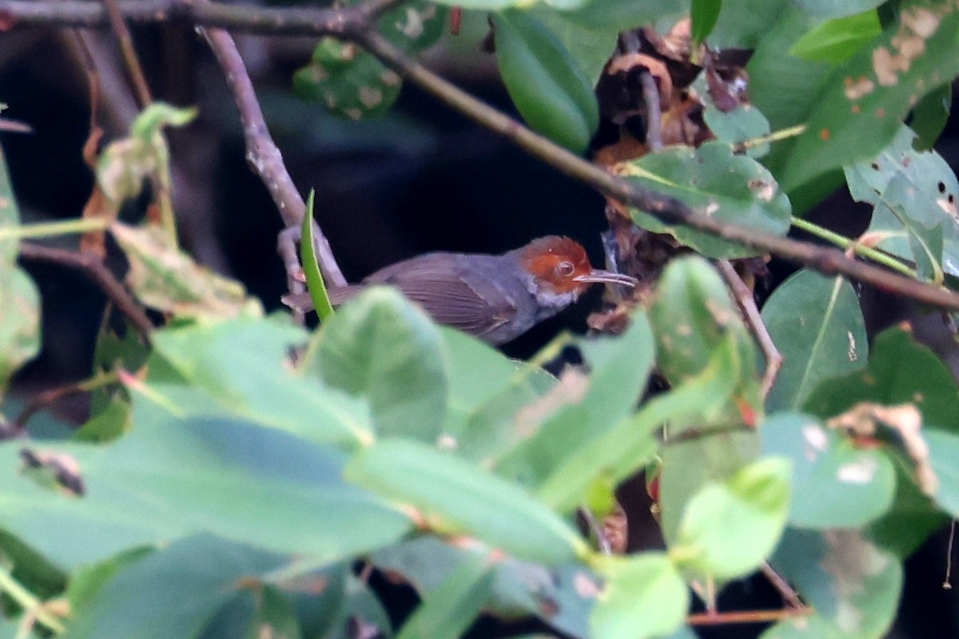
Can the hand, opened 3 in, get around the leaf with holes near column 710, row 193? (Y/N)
Y

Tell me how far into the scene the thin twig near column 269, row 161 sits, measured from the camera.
21.8 in

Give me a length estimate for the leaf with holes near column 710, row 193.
1.9 in

